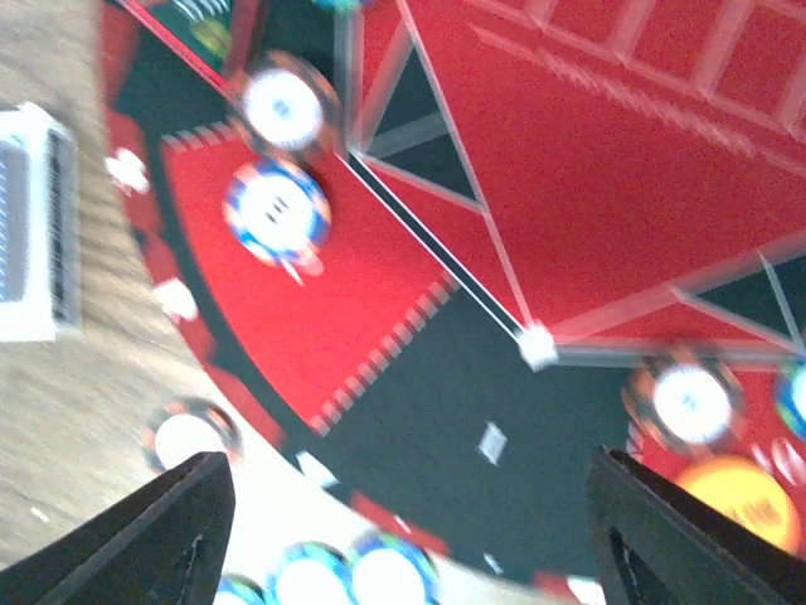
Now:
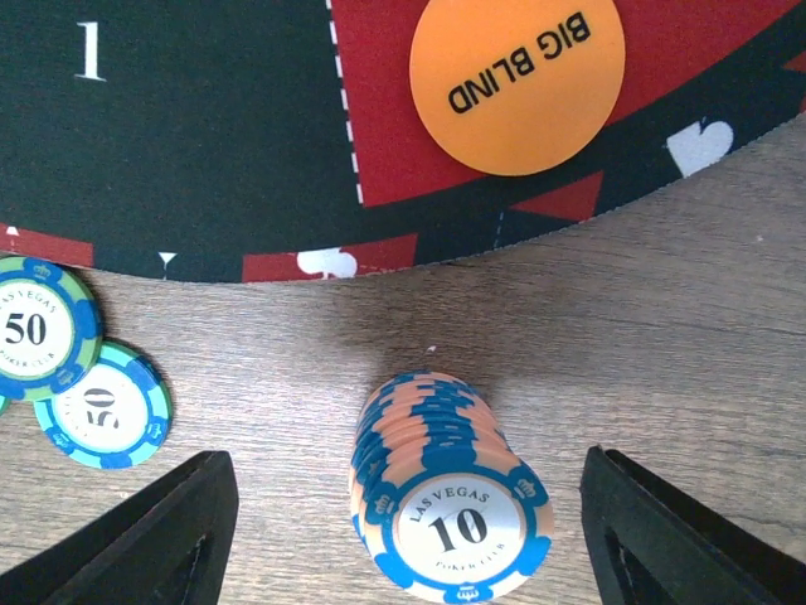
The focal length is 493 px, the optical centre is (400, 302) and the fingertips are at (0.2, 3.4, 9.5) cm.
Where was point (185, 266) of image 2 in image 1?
[497, 565]
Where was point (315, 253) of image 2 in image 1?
[580, 577]
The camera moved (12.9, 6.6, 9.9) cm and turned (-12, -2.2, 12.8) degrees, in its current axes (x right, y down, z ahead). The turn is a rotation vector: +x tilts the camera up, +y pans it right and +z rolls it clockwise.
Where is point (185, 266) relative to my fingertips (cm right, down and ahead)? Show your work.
Same point in image 1: (497, 565)
Lens distortion: small
Without the rotation = (497, 565) rotated by (12, 2.2, -12.8) degrees = (550, 420)
Parallax in x = 550 - 185 = 365 px
Pixels from centre = 550 - 400 = 150 px
Depth = (focal length * move right - pixels from centre * move ahead) / parallax = (493 * 12.9 - 150 * 9.9) / 365 = (6359.7 - 1485) / 365 = 4874.7 / 365 = 13.4 cm
Right of the camera = (x - centre x) * depth / focal length = (185 - 400) * 13.4 / 493 = -5.8 cm
Down from the camera = (y - centre y) * depth / focal length = (266 - 302) * 13.4 / 493 = -1.0 cm
Offset = (right, down, depth) - fingertips = (-5.8, -1.0, 13.4) - (0.2, 3.4, 9.5) = (-6.0, -4.4, 3.9) cm
Between the fingers? no
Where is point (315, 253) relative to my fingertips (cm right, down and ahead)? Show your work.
Same point in image 1: (580, 577)
Lens distortion: small
Without the rotation = (580, 577) rotated by (12, 2.2, -12.8) degrees = (629, 414)
Parallax in x = 629 - 315 = 314 px
Pixels from centre = 629 - 400 = 229 px
Depth = (focal length * move right - pixels from centre * move ahead) / parallax = (493 * 12.9 - 229 * 9.9) / 314 = (6359.7 - 2267.1) / 314 = 4092.6 / 314 = 13.0 cm
Right of the camera = (x - centre x) * depth / focal length = (315 - 400) * 13.0 / 493 = -2.2 cm
Down from the camera = (y - centre y) * depth / focal length = (253 - 302) * 13.0 / 493 = -1.3 cm
Offset = (right, down, depth) - fingertips = (-2.2, -1.3, 13.0) - (0.2, 3.4, 9.5) = (-2.4, -4.7, 3.5) cm
Between the fingers? no
